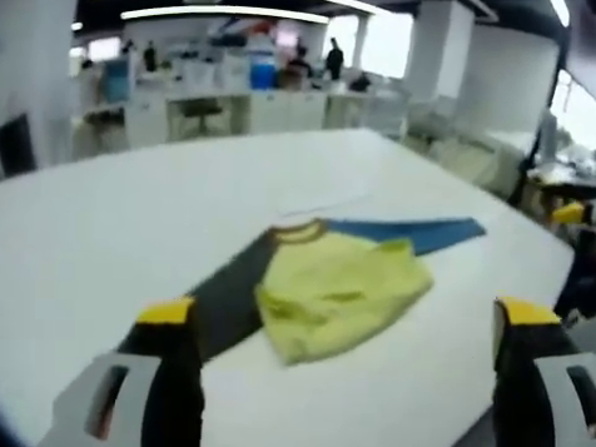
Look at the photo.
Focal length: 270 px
**Question:** Pick the farther one: pixel (488,20) or pixel (303,332). Tell me briefly.
**Answer:** Comparing pixel (303,332) and pixel (488,20), the more distant object is pixel (488,20).

**Question:** How far would I have to move to get from pixel (488,20) to pixel (508,124) in a straight line? Roughly is fine. Tell me briefly.
**Answer:** In the real scene, pixel (488,20) and pixel (508,124) are separated by 2.1 m, point to point.

**Question:** How far does pixel (198,65) lie from the point of view of this shot? Roughly is fine. Tell me briefly.
**Answer:** The camera is separated from pixel (198,65) by 1.9 m.

**Question:** From the camera's point of view, which is nearer: pixel (508,124) or pixel (213,218)? Tell me briefly.
**Answer:** Between pixel (508,124) and pixel (213,218), the lens is nearest to pixel (213,218).

